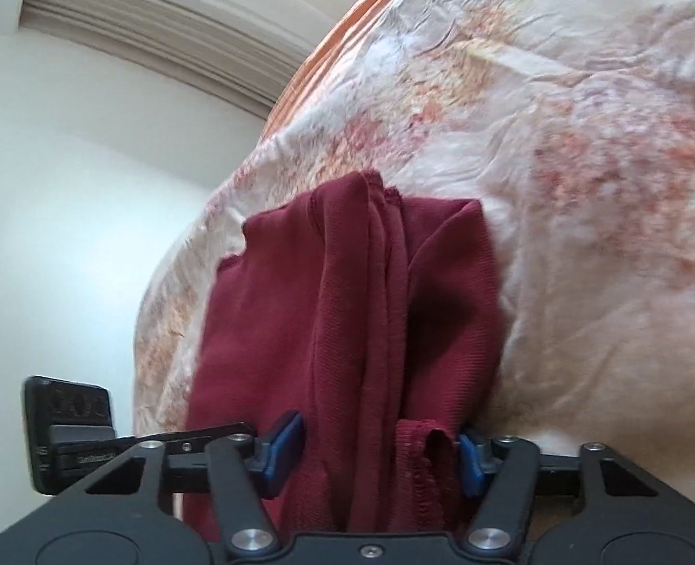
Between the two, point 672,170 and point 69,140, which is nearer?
point 672,170

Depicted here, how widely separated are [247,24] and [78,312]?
1681 mm

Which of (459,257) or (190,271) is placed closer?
(459,257)

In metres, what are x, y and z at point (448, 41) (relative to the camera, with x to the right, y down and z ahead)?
(0.063, -0.159, 0.228)

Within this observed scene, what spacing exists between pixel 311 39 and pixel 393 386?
233.8 centimetres

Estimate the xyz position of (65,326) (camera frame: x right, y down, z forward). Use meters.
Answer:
(-1.140, 0.146, 1.360)

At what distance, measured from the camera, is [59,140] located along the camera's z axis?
156.6cm

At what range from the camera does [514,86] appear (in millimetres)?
159

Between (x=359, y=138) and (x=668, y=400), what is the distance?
0.772 feet

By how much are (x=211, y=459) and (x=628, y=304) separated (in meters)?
0.11

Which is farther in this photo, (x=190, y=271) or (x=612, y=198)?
(x=190, y=271)

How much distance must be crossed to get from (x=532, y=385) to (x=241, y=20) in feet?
7.80

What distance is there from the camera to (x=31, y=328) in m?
1.26

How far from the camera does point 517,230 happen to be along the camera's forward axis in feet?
0.42

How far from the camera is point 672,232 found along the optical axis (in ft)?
0.27

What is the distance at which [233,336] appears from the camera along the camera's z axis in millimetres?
203

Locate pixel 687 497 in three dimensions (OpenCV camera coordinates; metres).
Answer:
(0.072, 0.043, 0.054)

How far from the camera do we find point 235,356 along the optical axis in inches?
7.63

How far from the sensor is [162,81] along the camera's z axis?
2.03 meters

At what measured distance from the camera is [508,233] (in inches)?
5.00

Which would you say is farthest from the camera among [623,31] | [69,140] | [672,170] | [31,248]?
[69,140]

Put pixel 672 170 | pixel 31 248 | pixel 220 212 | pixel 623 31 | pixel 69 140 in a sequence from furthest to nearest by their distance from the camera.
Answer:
pixel 69 140 → pixel 31 248 → pixel 220 212 → pixel 623 31 → pixel 672 170

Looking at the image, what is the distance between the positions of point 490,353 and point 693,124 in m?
0.10
